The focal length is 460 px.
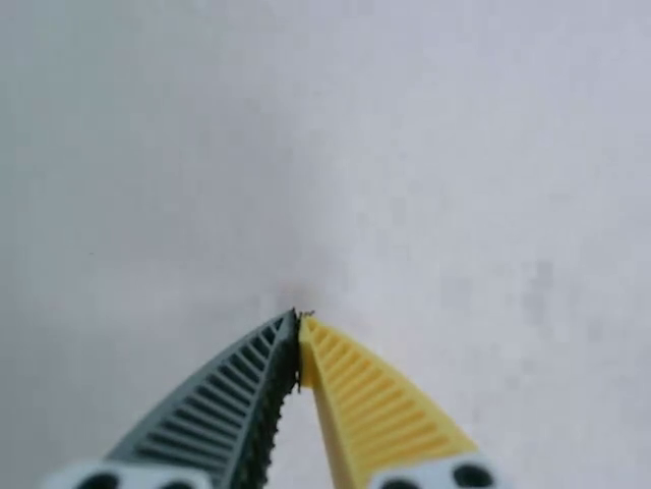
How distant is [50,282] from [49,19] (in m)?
0.074

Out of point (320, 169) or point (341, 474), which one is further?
point (320, 169)

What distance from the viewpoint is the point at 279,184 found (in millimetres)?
135

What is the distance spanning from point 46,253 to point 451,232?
0.120m

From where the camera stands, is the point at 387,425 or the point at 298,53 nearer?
the point at 387,425

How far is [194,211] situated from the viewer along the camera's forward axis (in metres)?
0.136

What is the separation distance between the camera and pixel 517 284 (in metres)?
0.141

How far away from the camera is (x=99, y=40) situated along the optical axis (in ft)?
0.422

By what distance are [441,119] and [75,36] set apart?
0.346 ft

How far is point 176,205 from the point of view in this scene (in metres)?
0.136

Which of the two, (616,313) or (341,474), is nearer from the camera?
(341,474)

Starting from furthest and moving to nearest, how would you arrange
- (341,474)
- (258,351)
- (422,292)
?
(422,292)
(258,351)
(341,474)

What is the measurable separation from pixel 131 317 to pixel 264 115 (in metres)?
0.073

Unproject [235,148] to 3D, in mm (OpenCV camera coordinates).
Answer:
(-26, -28, 133)

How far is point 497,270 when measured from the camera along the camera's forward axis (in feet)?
0.459

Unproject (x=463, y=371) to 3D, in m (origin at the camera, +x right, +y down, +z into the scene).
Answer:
(0.043, 0.039, 0.145)

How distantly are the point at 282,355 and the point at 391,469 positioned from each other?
40 millimetres

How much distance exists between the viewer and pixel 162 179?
0.442ft

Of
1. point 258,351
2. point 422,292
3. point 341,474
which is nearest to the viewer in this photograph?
point 341,474

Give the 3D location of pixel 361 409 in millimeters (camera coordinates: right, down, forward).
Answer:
(7, 33, 94)

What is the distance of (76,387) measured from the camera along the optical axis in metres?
0.143

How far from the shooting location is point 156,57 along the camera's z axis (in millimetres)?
129
